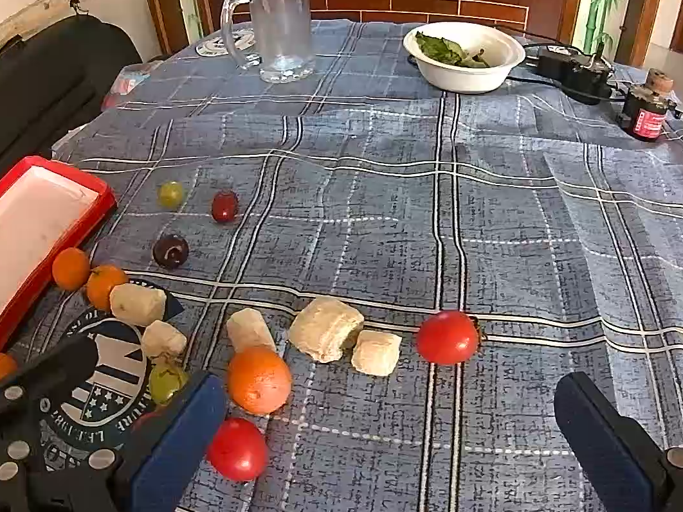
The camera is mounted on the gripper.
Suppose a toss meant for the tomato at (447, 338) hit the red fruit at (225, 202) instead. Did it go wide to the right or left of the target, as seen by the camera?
Left.

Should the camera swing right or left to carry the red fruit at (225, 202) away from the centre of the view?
Right.

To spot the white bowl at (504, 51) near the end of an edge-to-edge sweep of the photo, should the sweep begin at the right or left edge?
Left.

